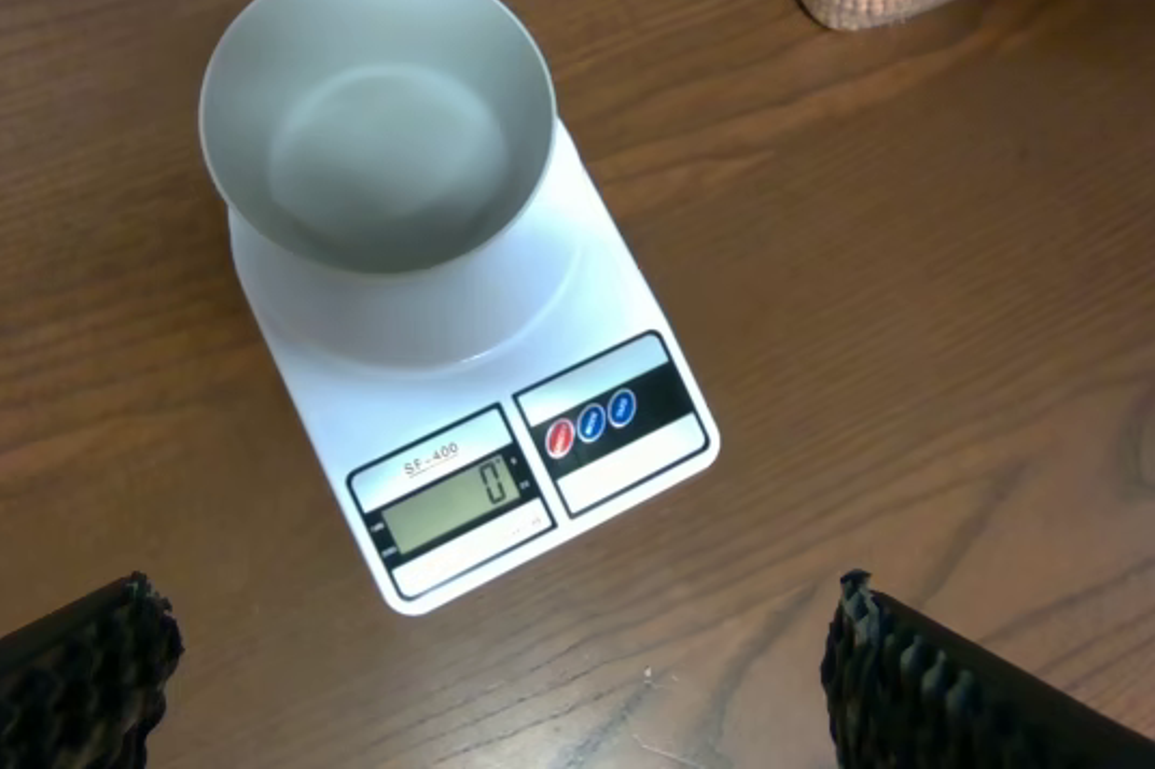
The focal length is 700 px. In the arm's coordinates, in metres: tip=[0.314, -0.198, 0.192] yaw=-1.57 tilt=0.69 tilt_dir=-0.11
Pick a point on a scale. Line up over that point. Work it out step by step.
Scale: pixel (436, 371)
Where the gripper would land: (460, 574)
Gap right in the image ≈ -0.011 m
Gap up in the image ≈ 0.076 m
Image right, in the arm's axes = (cos(yaw), sin(yaw)) = (cos(-1.57), sin(-1.57)) = (0.001, -1.000)
Image up, in the arm's axes = (-sin(yaw), cos(yaw)) = (1.000, 0.001)
Move = gap right · image right + gap up · image up = -0.011 · (0.001, -1.000) + 0.076 · (1.000, 0.001) = (0.076, 0.011) m
Target = tip + move = (0.314, -0.198) + (0.076, 0.011) = (0.390, -0.187) m
Length of the move = √(0.076² + 0.011²) = 0.077 m
Lined up before the move (within 0.02 m)? 0.077 ≥ 0.02, so no
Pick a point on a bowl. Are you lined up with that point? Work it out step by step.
Bowl: pixel (376, 143)
Where the gripper would land: (460, 574)
Gap right in the image ≈ -0.038 m
Gap up in the image ≈ 0.167 m
Image right, in the arm's axes = (cos(yaw), sin(yaw)) = (cos(-1.57), sin(-1.57)) = (0.001, -1.000)
Image up, in the arm's axes = (-sin(yaw), cos(yaw)) = (1.000, 0.001)
Move = gap right · image right + gap up · image up = -0.038 · (0.001, -1.000) + 0.167 · (1.000, 0.001) = (0.167, 0.038) m
Target = tip + move = (0.314, -0.198) + (0.167, 0.038) = (0.481, -0.160) m
Length of the move = √(0.167² + 0.038²) = 0.171 m
Lined up (within 0.02 m)? 0.171 ≥ 0.02, so no
